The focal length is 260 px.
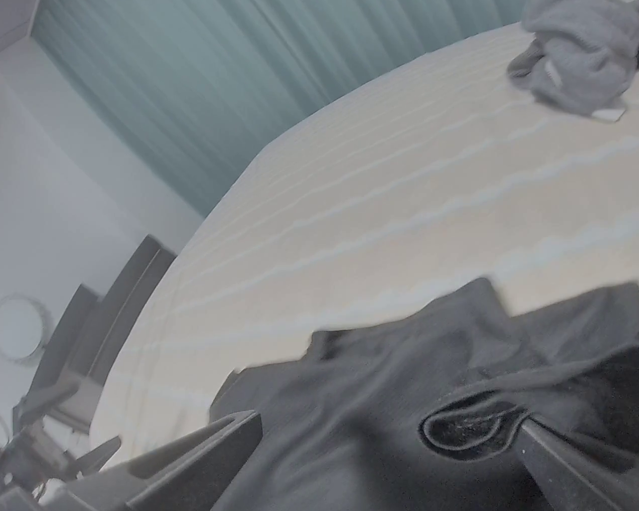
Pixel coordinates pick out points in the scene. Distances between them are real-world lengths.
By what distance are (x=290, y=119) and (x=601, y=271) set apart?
1.69 m

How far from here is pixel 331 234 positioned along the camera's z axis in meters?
0.29

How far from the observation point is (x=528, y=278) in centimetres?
11.7

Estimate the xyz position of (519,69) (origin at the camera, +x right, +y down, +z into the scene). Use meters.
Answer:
(0.262, -0.275, 0.258)

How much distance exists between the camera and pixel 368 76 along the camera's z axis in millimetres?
1209

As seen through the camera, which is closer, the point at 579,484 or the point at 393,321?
the point at 579,484

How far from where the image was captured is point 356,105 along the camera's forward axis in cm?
73.3

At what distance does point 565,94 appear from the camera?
0.16 metres

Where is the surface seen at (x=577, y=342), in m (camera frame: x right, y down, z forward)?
(0.109, 0.035, 0.073)

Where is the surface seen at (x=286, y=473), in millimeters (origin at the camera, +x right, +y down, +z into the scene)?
(-25, 124, 122)

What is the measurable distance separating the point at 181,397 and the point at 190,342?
8.9cm

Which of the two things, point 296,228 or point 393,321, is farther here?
point 296,228

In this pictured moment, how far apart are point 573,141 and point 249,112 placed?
1747 millimetres

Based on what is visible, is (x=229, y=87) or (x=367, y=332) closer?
(x=367, y=332)

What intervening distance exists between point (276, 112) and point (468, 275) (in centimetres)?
166.6

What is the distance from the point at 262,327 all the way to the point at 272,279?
67 millimetres

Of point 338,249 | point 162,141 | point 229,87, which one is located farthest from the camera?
point 162,141

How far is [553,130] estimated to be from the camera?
0.17m

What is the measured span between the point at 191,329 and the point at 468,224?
401 mm

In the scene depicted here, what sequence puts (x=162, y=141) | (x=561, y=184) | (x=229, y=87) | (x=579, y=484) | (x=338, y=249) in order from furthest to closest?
(x=162, y=141) → (x=229, y=87) → (x=338, y=249) → (x=561, y=184) → (x=579, y=484)

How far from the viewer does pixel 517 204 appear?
0.502 ft

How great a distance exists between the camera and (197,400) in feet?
0.84

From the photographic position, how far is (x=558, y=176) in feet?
0.47
